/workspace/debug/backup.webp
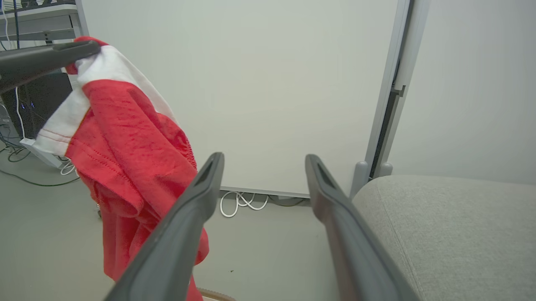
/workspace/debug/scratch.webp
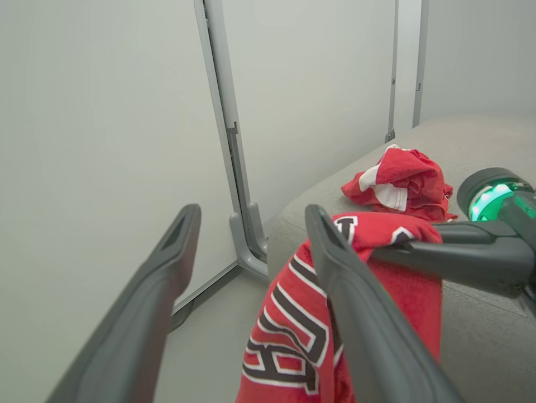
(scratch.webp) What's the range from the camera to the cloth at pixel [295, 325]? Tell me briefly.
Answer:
The distance from the camera to the cloth at pixel [295, 325] is 12.3 cm.
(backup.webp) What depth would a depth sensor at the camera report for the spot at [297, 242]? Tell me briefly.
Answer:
Measured from the camera, the spot at [297, 242] is 69.8 cm away.
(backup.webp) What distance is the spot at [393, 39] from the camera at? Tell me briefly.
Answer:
In camera coordinates, the spot at [393, 39] has a depth of 54.5 cm.
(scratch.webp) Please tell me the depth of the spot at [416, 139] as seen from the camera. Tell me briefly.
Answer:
From where the picture was taken, the spot at [416, 139] is about 84.2 cm away.
